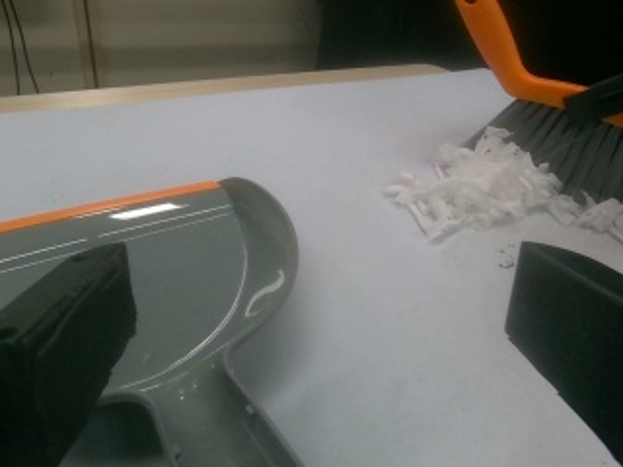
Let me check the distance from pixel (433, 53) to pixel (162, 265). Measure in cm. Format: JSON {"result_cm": 128.2}
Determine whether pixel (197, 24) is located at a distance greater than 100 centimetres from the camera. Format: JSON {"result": true}
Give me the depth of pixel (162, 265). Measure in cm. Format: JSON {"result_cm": 20.9}
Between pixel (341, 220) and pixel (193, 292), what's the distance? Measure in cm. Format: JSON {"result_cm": 11.1}
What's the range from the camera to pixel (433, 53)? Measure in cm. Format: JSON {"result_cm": 128.3}
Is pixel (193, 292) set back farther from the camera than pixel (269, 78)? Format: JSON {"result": false}
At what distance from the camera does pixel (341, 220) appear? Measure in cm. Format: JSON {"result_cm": 27.2}
